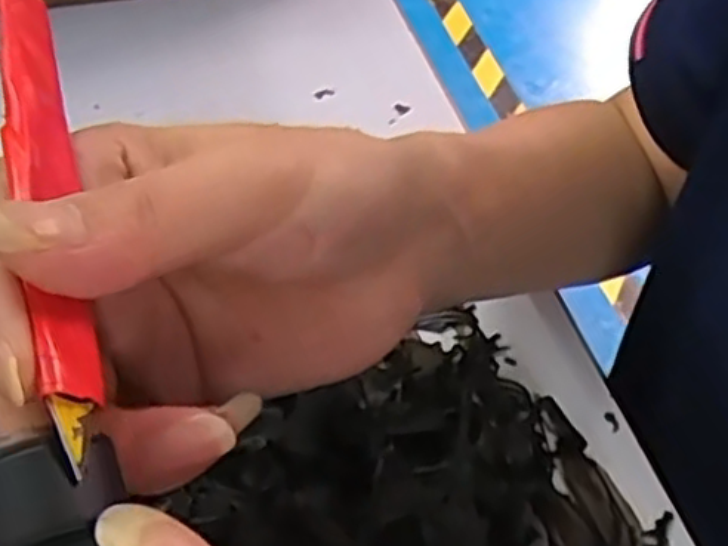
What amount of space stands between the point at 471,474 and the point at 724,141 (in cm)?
13.2

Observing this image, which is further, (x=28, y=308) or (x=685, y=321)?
(x=685, y=321)

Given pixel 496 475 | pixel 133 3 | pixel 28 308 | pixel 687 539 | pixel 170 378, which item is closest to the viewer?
pixel 28 308

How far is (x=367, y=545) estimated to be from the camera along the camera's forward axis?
0.795ft

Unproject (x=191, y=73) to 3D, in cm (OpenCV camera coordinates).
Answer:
(-8.3, -9.6, 42.5)

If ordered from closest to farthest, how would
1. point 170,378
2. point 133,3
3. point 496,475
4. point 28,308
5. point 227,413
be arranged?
point 28,308 < point 227,413 < point 170,378 < point 496,475 < point 133,3

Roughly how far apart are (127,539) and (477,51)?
1.62m

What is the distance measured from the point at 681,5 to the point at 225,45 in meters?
0.21

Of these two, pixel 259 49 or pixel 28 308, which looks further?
pixel 259 49

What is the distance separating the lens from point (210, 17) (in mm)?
444

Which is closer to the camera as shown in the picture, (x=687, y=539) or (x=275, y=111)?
(x=687, y=539)

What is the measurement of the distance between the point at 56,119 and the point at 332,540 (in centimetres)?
13.2

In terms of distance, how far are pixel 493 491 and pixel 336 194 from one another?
0.13m

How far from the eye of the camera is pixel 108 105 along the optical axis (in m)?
0.42

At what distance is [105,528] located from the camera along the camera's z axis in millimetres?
129

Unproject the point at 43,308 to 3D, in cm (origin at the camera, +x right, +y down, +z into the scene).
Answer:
(-5.1, 0.6, 14.2)

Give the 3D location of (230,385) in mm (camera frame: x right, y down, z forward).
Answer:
(-31, 26, 211)

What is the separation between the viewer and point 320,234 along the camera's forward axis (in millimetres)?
178

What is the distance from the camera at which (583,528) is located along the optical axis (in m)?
0.28

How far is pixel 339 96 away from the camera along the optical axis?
1.404ft

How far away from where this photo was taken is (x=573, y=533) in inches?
10.93

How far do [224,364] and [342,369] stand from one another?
1.10 inches

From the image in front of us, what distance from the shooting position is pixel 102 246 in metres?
0.14
